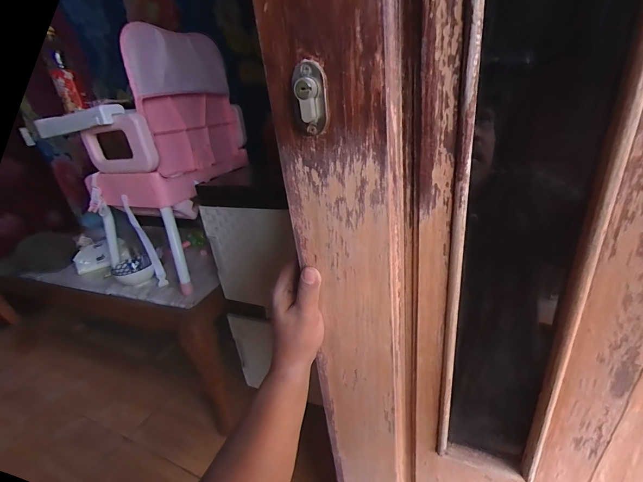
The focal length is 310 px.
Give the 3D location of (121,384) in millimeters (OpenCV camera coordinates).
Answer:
(-669, 480, 1030)

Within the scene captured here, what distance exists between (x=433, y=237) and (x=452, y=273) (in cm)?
3.9

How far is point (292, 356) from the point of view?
1.122ft

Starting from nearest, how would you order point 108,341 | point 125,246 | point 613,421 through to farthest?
1. point 613,421
2. point 125,246
3. point 108,341

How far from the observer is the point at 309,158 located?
0.28 metres

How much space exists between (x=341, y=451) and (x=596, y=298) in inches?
15.91

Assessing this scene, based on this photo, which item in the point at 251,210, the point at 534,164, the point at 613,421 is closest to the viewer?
the point at 613,421

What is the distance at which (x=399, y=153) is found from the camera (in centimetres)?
25.4

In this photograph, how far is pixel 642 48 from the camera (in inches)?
6.72

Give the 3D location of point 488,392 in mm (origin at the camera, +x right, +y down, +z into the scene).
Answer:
(324, 294, 597)

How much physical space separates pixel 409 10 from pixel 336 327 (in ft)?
0.99

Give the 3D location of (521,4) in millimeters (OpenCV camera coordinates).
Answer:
(262, -311, 404)

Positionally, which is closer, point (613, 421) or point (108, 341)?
point (613, 421)

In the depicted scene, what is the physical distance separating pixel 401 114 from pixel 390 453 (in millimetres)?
425

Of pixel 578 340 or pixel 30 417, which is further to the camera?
pixel 30 417

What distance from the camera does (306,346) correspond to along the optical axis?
337 millimetres

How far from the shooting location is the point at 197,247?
1.03m

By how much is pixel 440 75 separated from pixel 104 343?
1.35 m

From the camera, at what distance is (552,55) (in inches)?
16.83

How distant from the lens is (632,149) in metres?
0.19

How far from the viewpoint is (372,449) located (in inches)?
17.00

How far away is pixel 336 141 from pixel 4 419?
143.8 cm

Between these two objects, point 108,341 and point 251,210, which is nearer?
point 251,210
